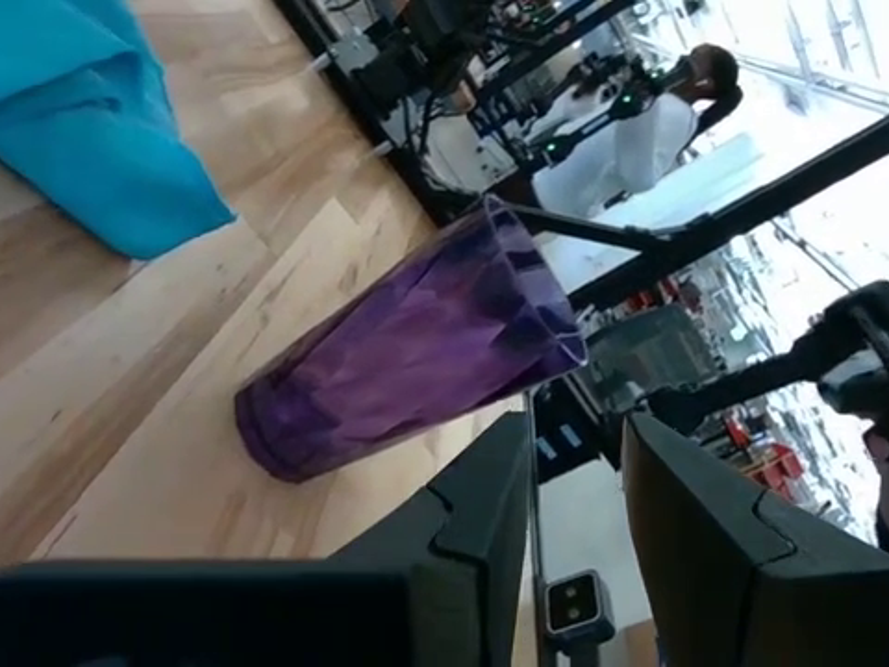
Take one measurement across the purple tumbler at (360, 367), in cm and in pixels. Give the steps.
True size ≈ 16.8 cm
Edges: (240, 428), (551, 273)
Apparent size = sqrt((551 - 240)^2 + (428 - 273)^2) = 347 px
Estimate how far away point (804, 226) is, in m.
4.432
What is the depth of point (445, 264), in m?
0.253
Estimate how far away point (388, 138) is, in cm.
70.0
